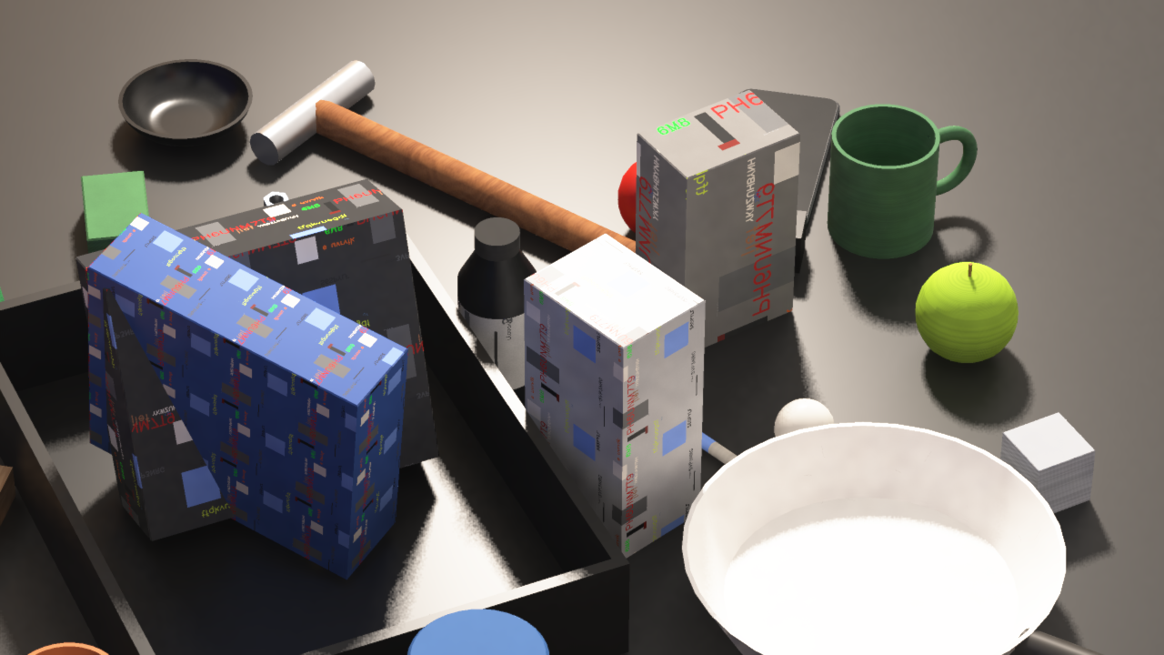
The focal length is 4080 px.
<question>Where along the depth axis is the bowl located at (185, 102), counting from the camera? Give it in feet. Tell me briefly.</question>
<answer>About 9.8 ft.</answer>
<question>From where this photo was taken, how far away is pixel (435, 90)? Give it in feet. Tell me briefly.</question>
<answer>Somewhere near 9.8 ft.</answer>
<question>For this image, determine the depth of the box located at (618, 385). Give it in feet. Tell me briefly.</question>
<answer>I'd say 8.3 ft.</answer>
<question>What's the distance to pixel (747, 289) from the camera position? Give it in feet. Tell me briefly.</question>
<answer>Roughly 9.1 ft from the viewpoint.</answer>
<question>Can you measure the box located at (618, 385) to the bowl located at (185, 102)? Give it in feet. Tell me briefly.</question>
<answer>2.0 ft</answer>
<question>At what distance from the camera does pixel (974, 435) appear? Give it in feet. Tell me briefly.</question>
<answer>Roughly 8.9 ft from the viewpoint.</answer>
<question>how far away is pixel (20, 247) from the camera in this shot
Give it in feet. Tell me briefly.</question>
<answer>9.4 ft or so.</answer>
